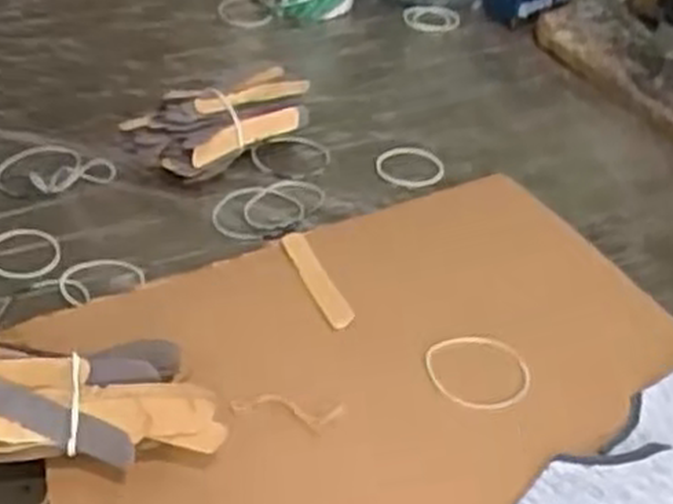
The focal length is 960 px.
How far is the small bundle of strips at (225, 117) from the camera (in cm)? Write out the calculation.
Opposite edges: (151, 165), (305, 79)
Real size ≈ 12.3 cm
Size in the image = √((305 - 151)² + (165 - 79)²) = 176 px
Distance = focal length × real size / size in the image = 960 × 12.3 / 176 = 67.1 cm
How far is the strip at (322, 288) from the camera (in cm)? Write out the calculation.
Opposite edges: (287, 234), (346, 327)
Real size ≈ 6.6 cm
Size in the image = √((346 - 287)² + (327 - 234)²) = 110 px
Distance = focal length × real size / size in the image = 960 × 6.6 / 110 = 57.6 cm
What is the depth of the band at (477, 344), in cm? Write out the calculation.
Opposite edges: (426, 373), (530, 373)
Real size ≈ 5.7 cm
Size in the image = 530 - 426 = 104 px
Distance = focal length × real size / size in the image = 960 × 5.7 / 104 = 52.6 cm
